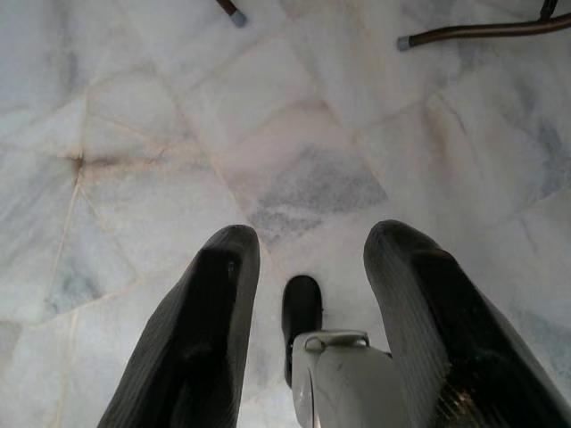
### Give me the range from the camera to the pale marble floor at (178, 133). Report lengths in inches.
It's about 28.2 in away.

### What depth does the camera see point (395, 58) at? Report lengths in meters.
Roughly 0.741 m.

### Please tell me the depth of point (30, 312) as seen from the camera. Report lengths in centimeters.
67.0 cm or so.

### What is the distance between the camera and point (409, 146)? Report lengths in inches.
That's 27.9 in.

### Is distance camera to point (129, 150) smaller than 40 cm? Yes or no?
No

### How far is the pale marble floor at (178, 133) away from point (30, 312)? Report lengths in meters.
It comes to 0.433 m.

